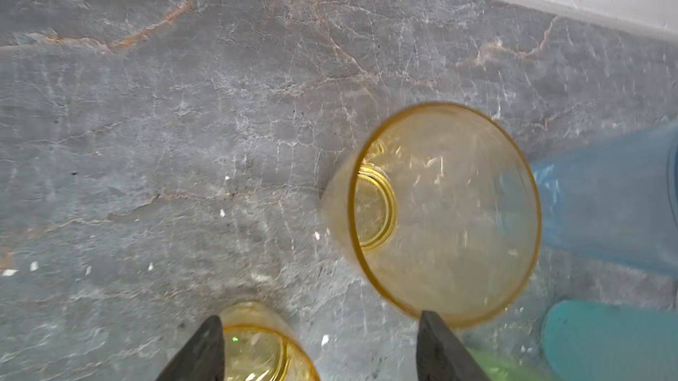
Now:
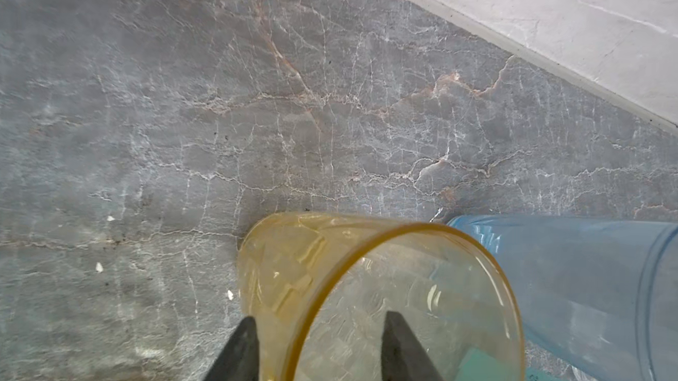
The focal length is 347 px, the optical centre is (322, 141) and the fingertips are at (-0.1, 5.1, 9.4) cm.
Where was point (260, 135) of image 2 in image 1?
[328, 109]
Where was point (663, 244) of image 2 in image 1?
out of view
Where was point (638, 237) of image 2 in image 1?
[669, 129]
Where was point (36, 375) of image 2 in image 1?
[188, 289]
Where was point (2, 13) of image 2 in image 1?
[152, 45]
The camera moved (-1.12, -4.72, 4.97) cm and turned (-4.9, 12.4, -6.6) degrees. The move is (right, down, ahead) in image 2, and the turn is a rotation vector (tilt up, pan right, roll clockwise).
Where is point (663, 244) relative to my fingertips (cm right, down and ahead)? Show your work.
Same point in image 1: out of view, so can't triangulate
Depth by eye ~ 15.1 cm
Right of the camera ~ 14.9 cm
Down from the camera ~ 4.2 cm
Offset = (right, down, depth) - fingertips = (14.9, 4.2, 15.1) - (-0.1, 5.1, 9.4) = (15.0, -0.9, 5.7) cm
Between the fingers? no
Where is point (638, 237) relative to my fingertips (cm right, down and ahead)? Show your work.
Same point in image 1: (669, 129)
Lens distortion: small
Without the rotation = (669, 129) rotated by (4.9, -12.4, 6.6) degrees = (545, 133)
Parallax in y = 133 - 237 = -104 px
Pixels from centre = 133 - 141 = -8 px
Depth = (focal length * move down - pixels from centre * move ahead) / parallax = (347 * (-4.72) - (-8) * 4.97) / (-104) = (-1637.84 - (-39.76)) / (-104) = -1598.08 / (-104) = 15.4 cm
Right of the camera ~ 14.1 cm
Down from the camera ~ 4.0 cm
Offset = (right, down, depth) - fingertips = (14.1, 4.0, 15.4) - (-0.1, 5.1, 9.4) = (14.2, -1.1, 6.0) cm
Between the fingers? no
